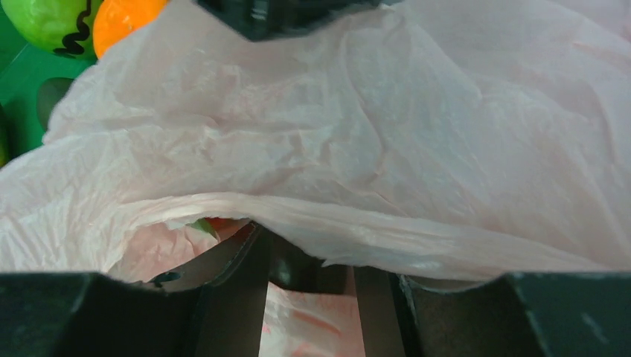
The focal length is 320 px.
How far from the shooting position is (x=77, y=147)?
14.1cm

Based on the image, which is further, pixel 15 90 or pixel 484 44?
pixel 15 90

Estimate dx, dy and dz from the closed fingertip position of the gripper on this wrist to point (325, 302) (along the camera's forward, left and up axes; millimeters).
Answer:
(20, -7, -48)

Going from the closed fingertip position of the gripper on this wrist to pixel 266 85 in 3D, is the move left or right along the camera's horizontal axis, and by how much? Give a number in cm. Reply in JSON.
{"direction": "left", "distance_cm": 2.3}

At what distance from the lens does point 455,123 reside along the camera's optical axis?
169mm

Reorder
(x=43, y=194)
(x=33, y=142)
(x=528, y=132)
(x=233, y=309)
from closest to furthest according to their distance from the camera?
(x=233, y=309) → (x=43, y=194) → (x=528, y=132) → (x=33, y=142)

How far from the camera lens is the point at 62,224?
0.476 ft

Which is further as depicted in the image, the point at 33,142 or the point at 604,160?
the point at 33,142

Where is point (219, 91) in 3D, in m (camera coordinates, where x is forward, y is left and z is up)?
(0.156, 0.046, 0.043)

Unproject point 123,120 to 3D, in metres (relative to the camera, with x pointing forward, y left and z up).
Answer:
(0.143, 0.085, 0.026)

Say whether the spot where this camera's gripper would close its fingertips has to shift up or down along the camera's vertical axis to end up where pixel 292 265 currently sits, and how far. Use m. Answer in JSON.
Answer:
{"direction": "down", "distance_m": 0.028}

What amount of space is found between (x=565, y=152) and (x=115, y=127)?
0.219 meters

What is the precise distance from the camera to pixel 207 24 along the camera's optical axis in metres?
0.150

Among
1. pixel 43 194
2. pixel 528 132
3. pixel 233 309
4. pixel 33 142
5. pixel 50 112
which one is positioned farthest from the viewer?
pixel 33 142

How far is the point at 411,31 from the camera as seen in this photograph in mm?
175

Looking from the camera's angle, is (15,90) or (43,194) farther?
(15,90)

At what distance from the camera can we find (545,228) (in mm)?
155

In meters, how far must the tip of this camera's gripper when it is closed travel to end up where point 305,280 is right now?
0.041

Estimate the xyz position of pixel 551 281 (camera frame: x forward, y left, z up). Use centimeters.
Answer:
(3.3, -2.5, -1.1)

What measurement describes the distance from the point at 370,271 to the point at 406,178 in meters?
0.076

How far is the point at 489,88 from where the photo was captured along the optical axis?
173 millimetres

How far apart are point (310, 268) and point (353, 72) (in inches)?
4.27

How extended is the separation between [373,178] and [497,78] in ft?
0.307

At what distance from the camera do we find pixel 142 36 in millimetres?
143

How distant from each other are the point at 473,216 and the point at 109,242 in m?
0.170

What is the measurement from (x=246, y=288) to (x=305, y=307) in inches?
3.31

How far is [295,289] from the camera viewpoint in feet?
0.544
